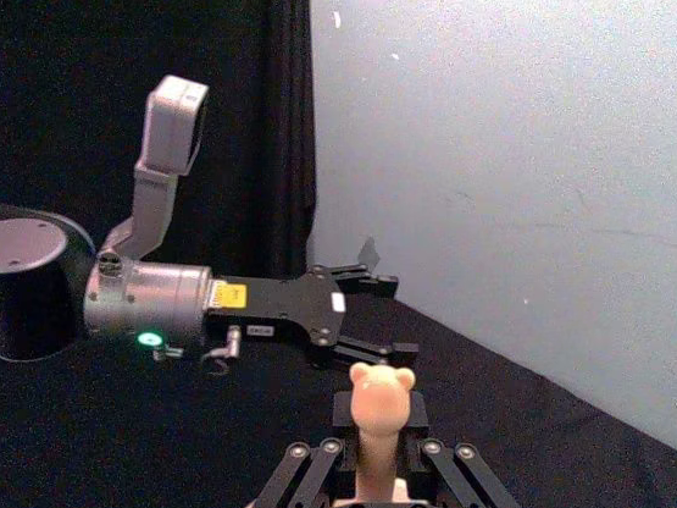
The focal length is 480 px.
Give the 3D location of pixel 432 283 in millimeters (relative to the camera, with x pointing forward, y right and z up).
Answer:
(688, 136, -43)

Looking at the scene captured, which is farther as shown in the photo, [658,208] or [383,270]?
[383,270]

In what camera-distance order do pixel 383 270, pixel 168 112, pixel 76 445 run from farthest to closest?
pixel 383 270
pixel 76 445
pixel 168 112

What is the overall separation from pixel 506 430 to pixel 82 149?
793mm

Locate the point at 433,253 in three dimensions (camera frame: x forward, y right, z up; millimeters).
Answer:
(679, 136, 1)

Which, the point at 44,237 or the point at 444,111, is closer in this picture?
the point at 44,237

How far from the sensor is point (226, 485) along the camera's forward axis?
13.99 inches

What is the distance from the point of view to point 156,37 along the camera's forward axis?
0.845 meters

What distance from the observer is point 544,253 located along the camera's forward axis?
20.33 inches

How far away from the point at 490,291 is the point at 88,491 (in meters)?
0.458

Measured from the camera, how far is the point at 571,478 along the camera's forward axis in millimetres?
367

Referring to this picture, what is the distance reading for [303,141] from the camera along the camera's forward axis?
0.949 metres

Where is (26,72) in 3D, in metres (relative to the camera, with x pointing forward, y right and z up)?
(0.779, -0.498, 0.290)

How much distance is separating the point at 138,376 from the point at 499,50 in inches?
21.12

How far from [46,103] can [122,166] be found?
0.148 m

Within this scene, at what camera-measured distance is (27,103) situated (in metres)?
0.788

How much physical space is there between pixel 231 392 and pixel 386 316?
0.277 m

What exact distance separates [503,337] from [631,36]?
343 mm

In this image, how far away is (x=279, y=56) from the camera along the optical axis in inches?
36.09

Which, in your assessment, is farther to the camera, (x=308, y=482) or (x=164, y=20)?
(x=164, y=20)

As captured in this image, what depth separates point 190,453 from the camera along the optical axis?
1.277ft

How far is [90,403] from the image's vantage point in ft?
1.498

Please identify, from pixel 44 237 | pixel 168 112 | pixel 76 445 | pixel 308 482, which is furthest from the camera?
pixel 76 445
